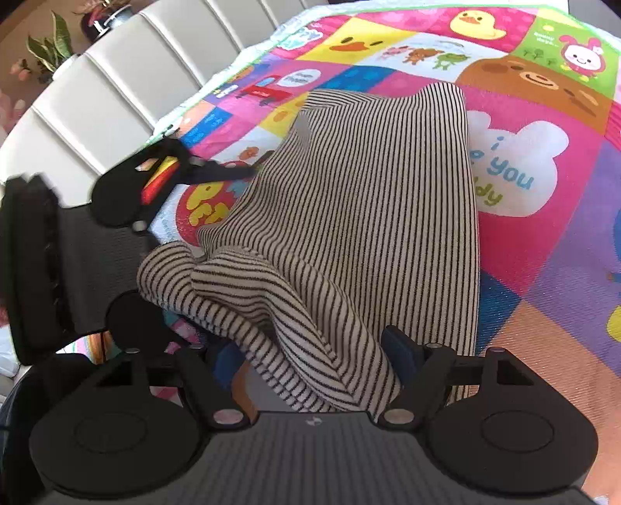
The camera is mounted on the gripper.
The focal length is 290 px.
Operator: How far apart are the point at column 307, row 92 and the point at column 398, row 154 in real space, point to point? Tell me briefly.
Robot: Estimated: 262 mm.
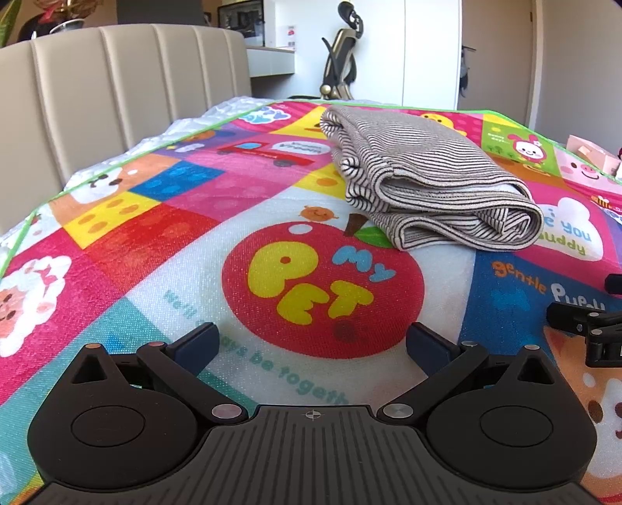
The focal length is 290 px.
Operator: How far apart are the point at column 160, row 225 and the point at column 84, row 334 in real space, point to point? Tell me briefly.
Robot: Estimated: 125 mm.
